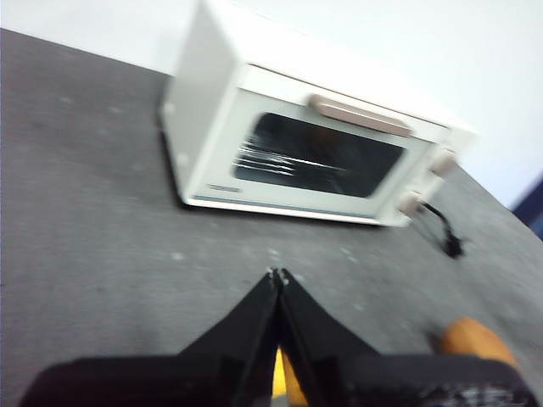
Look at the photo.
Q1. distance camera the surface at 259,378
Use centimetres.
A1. 8.9 cm

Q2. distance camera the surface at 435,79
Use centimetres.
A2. 100.7 cm

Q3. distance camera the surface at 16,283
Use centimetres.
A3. 31.1 cm

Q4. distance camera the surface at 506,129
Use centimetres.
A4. 126.0 cm

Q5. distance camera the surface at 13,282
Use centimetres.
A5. 31.1 cm

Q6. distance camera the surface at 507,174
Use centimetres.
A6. 145.7 cm

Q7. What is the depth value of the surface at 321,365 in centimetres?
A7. 6.4 cm

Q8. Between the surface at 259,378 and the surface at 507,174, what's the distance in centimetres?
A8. 162.7 cm

